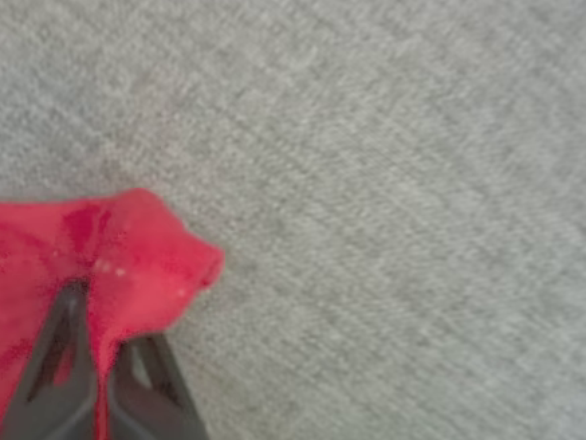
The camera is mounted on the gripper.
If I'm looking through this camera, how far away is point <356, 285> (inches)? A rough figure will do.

approximately 4 inches

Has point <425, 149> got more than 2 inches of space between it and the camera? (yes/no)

yes

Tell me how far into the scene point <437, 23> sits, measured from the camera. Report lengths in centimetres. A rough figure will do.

approximately 11 centimetres

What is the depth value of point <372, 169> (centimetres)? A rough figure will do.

approximately 11 centimetres

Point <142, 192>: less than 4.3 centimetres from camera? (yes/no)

no

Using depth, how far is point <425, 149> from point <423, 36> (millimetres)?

approximately 16 millimetres

